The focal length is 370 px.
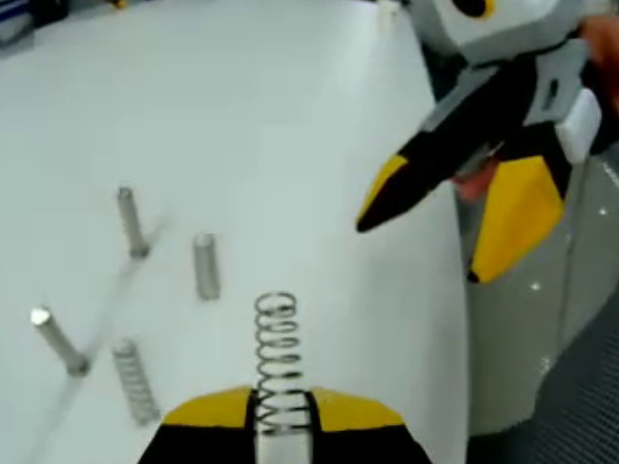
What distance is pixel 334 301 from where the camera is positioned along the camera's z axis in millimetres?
256

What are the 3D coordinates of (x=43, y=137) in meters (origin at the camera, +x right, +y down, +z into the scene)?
(-0.329, -0.115, 0.367)

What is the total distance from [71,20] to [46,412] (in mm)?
1287

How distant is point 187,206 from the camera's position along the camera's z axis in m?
0.307

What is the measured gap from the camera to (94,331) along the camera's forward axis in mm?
209

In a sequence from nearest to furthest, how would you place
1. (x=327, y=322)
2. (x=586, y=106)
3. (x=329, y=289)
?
(x=586, y=106), (x=327, y=322), (x=329, y=289)

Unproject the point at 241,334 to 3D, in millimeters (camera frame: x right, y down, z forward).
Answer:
(-42, 66, 228)

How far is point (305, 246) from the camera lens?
291 mm

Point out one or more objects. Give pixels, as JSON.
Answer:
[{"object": "coil spring", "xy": [275, 348]}]

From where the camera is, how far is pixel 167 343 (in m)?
0.214

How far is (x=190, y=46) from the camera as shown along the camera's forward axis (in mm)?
654

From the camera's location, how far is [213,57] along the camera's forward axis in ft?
2.000

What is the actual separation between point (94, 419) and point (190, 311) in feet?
0.316

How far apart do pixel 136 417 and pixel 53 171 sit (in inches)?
11.14

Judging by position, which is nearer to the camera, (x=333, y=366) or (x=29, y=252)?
(x=333, y=366)

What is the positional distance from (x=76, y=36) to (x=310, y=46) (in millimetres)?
620

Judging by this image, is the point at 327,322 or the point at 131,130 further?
the point at 131,130

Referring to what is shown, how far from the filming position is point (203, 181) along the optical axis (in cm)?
33.5
